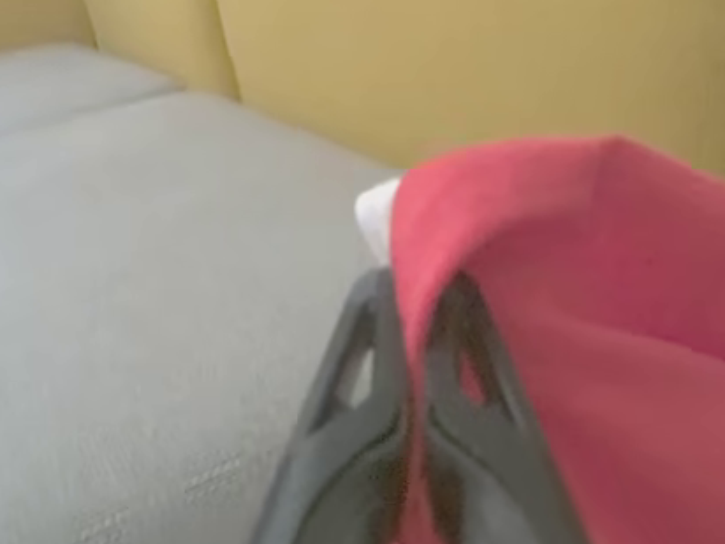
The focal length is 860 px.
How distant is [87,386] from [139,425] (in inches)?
2.43

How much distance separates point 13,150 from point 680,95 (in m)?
0.975

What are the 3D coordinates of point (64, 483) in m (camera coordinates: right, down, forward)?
(-0.172, 0.123, 0.516)

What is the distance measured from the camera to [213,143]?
1086 mm

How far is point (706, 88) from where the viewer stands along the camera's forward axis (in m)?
0.576

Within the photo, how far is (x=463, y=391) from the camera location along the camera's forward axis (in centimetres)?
8.9

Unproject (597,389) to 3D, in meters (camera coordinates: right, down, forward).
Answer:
(0.031, 0.016, 0.113)

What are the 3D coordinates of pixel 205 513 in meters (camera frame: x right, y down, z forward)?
(-0.090, 0.140, 0.512)

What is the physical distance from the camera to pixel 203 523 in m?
0.510

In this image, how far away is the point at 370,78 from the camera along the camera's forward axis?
40.36 inches

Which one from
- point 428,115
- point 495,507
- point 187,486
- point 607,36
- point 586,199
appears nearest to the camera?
point 495,507

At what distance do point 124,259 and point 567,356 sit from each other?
68.9cm

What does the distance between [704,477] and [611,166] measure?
0.044 meters

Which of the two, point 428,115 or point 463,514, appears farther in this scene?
point 428,115

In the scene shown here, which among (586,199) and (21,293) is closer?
(586,199)

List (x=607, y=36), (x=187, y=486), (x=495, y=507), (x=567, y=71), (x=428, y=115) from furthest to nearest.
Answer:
(x=428, y=115) → (x=567, y=71) → (x=607, y=36) → (x=187, y=486) → (x=495, y=507)

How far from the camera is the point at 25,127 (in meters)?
1.474

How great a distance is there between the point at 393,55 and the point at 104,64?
1301 millimetres

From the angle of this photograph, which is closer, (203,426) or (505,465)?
(505,465)

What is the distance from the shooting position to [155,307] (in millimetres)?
664

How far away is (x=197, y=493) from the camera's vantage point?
515mm

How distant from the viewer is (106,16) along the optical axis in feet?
7.630

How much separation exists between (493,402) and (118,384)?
0.530 metres
